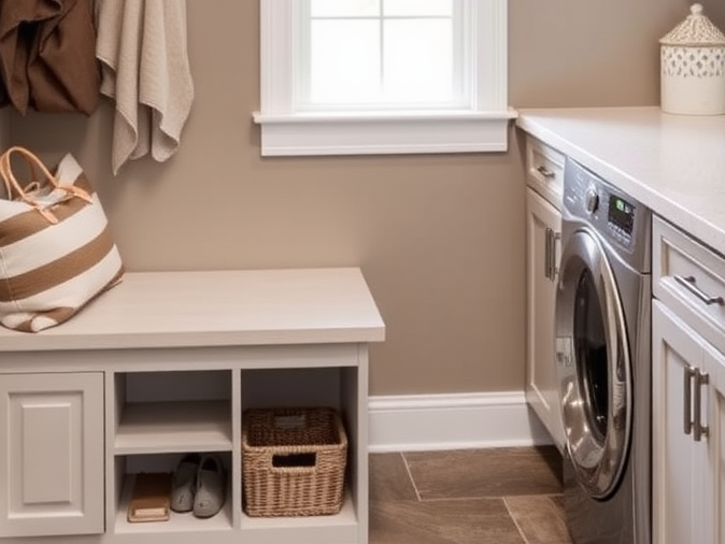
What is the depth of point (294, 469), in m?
3.104
